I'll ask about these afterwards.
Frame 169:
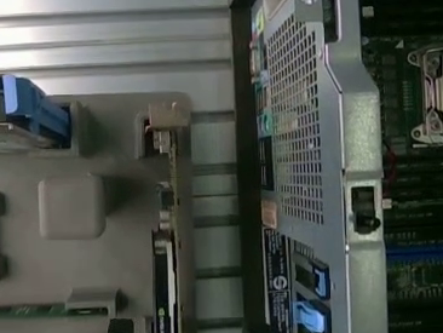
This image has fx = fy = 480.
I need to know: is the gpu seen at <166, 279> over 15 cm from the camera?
yes
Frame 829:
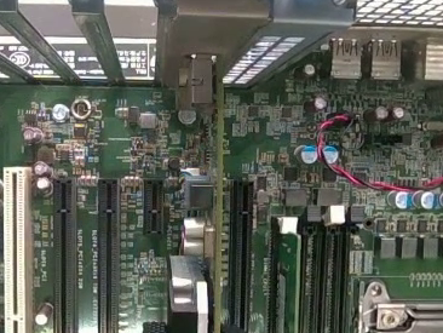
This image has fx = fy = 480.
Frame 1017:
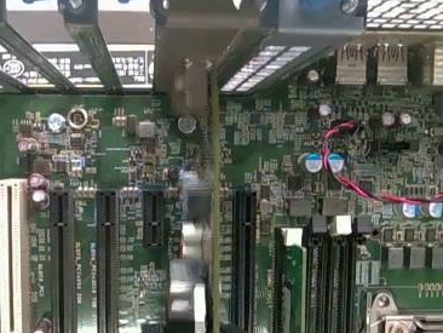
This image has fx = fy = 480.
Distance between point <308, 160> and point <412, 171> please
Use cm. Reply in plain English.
That's roughly 5.1 cm.
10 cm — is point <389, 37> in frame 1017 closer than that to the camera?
no
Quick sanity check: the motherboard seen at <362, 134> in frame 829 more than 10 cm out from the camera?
yes
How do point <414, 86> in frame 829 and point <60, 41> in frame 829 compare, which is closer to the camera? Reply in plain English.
It's point <60, 41> in frame 829.
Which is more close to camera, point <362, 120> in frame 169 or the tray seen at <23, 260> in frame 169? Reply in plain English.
Point <362, 120> in frame 169 is closer.
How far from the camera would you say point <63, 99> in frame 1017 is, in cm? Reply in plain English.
Approximately 20.8 cm.
